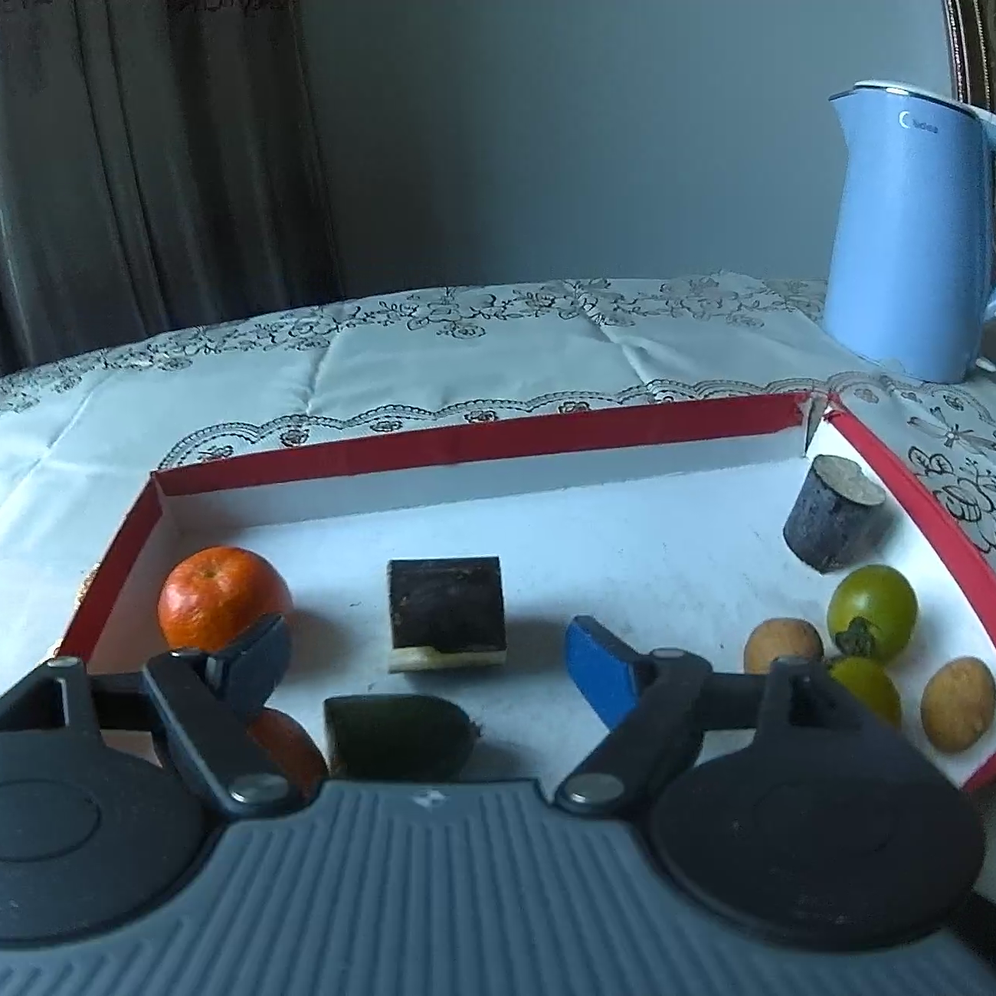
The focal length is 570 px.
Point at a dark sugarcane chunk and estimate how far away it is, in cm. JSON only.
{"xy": [445, 612], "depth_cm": 15.3}
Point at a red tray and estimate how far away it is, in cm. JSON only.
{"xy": [483, 449], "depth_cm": 23.2}
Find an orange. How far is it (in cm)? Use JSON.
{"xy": [224, 598], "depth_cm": 16.3}
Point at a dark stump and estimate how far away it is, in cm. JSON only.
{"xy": [830, 521], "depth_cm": 17.1}
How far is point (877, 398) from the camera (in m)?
0.285
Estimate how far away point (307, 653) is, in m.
0.182
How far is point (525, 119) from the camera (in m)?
0.894
